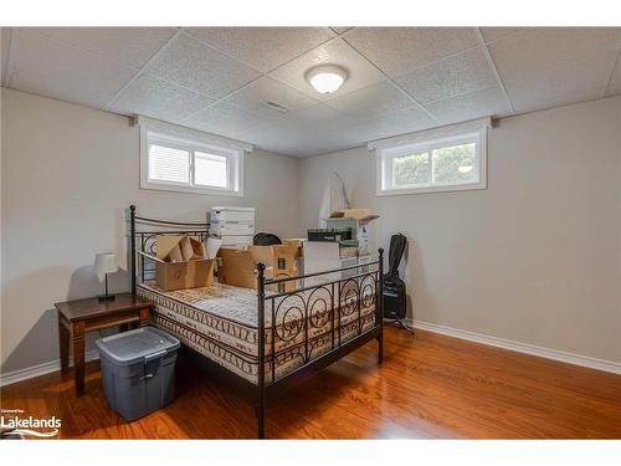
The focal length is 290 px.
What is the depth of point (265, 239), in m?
3.831
